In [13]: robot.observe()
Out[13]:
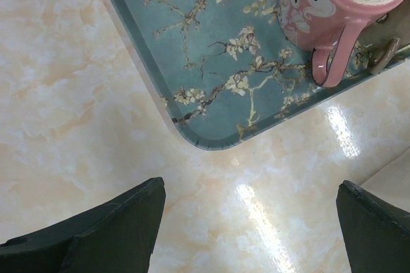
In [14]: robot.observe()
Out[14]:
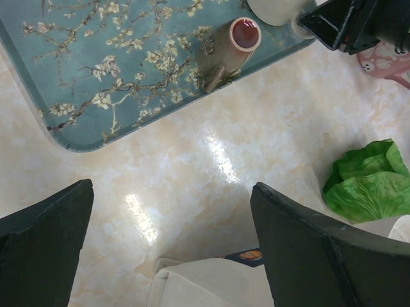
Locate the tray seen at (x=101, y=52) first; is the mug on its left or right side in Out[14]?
right
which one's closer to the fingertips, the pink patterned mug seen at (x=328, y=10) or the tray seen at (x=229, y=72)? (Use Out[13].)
the pink patterned mug
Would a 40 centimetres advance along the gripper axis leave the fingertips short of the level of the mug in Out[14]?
no
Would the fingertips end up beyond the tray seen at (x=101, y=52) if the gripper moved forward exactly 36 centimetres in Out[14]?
yes
